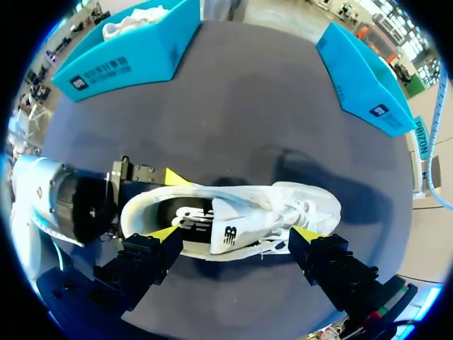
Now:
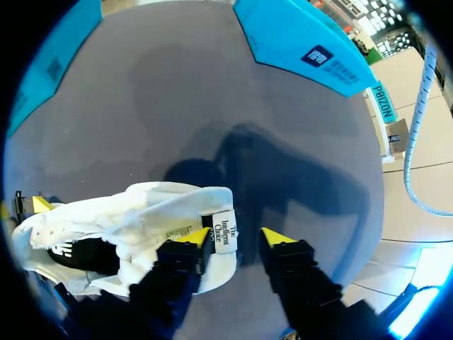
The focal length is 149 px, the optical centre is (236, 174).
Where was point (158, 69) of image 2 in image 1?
[288, 101]
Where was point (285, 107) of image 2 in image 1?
[357, 146]
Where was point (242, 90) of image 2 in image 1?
[336, 131]
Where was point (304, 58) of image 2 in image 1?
[371, 111]
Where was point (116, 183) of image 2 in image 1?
[264, 178]
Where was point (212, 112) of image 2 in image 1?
[323, 145]
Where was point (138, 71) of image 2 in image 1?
[273, 97]
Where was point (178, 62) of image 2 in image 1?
[299, 100]
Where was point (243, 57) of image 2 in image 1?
[334, 103]
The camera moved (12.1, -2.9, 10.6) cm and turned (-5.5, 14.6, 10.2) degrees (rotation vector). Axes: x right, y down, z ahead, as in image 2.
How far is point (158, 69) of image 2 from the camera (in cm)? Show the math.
In image 1: (288, 101)
Lens distortion: too large to triangulate
Estimated depth ≈ 15.6 cm
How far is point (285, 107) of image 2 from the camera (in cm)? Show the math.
In image 1: (357, 146)
Lens distortion: too large to triangulate
Estimated depth ≈ 22.7 cm
